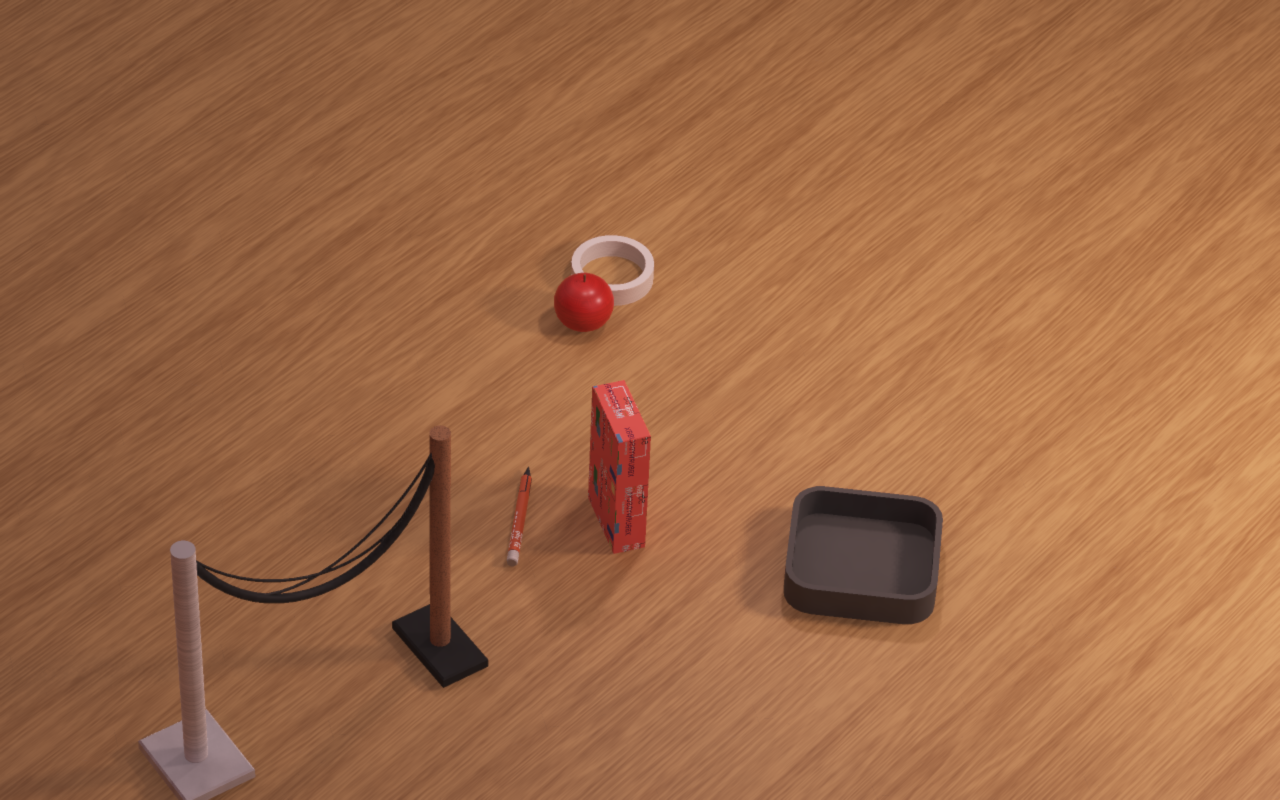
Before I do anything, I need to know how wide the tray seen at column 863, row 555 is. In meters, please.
Approx. 0.16 metres
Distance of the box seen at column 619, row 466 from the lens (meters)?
Approx. 4.08 metres
